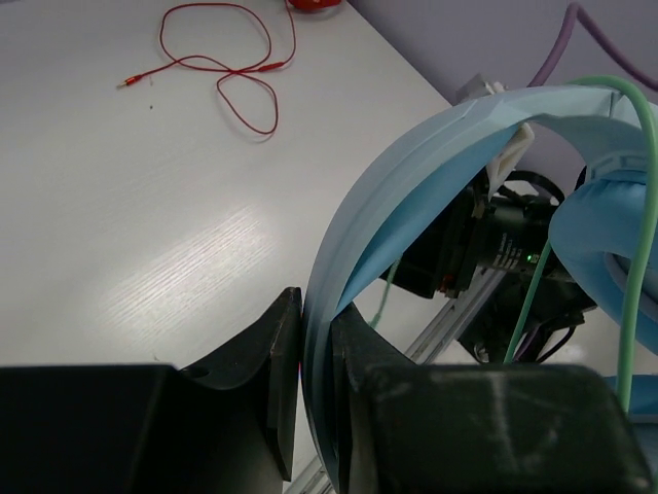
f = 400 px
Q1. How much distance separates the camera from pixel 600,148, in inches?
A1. 5.4 in

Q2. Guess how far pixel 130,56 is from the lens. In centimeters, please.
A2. 55.9 cm

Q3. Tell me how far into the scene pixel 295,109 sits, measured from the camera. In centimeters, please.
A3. 62.3 cm

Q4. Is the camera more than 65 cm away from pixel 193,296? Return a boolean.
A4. false

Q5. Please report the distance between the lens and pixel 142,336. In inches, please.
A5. 16.5 in

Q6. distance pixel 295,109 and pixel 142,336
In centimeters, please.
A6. 39.7 cm

